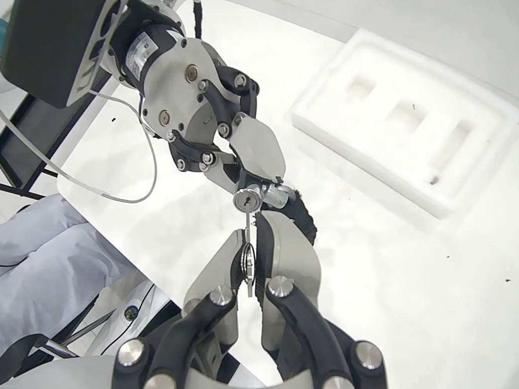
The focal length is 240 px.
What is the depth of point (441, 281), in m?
0.351
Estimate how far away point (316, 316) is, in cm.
7.7
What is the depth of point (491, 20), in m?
0.960
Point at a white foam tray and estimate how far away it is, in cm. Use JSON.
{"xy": [416, 124], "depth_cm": 36.8}
